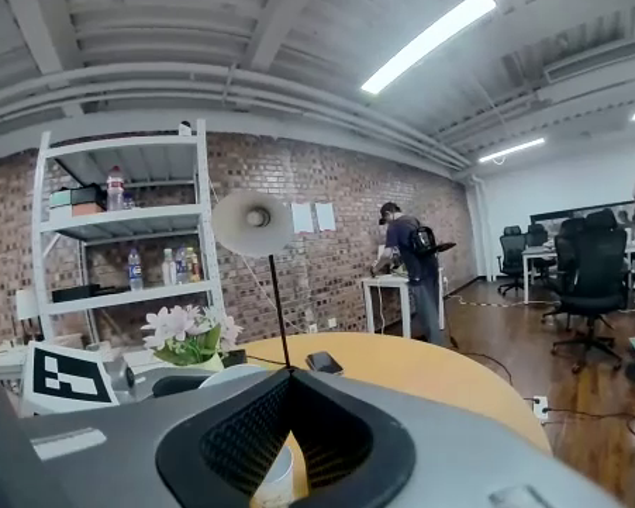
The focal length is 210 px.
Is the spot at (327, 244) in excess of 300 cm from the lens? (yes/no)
no
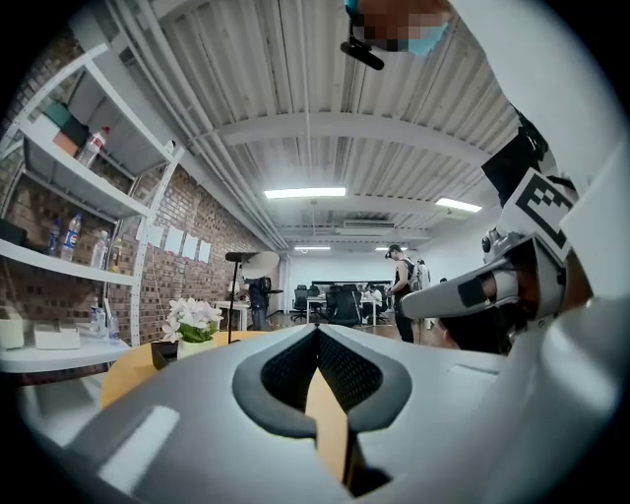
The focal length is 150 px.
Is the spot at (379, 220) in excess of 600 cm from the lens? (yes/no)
no
